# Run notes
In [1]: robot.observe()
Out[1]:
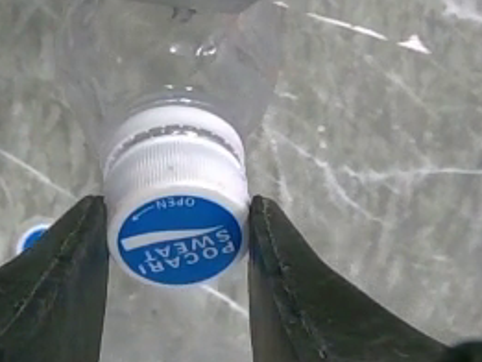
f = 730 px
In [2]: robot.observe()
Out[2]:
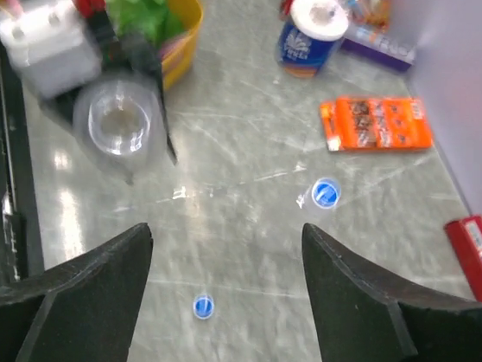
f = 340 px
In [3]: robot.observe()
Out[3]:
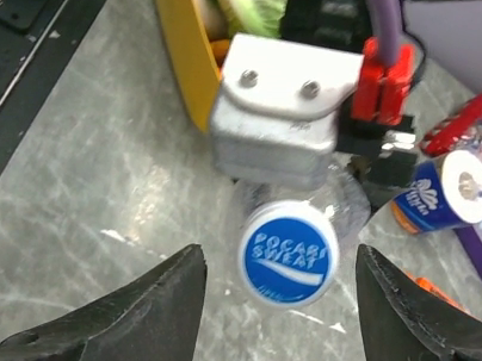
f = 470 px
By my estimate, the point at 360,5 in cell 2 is 69.5 cm from the camera.
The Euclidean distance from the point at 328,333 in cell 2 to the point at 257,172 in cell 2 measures 47.6 cm.
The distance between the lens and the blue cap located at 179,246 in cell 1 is 14.4 cm.
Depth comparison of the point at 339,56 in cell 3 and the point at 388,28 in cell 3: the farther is the point at 339,56 in cell 3.
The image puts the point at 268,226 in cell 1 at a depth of 12.3 cm.
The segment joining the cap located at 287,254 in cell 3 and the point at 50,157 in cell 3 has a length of 41.1 cm.
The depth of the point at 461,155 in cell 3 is 62.1 cm.
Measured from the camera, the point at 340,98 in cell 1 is 47.8 cm away.
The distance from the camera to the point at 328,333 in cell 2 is 10.2 cm.
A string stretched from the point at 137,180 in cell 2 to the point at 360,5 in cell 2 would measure 56.2 cm.
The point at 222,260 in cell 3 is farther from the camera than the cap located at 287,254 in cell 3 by 40.8 cm.
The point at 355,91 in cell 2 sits 67.2 cm from the camera.
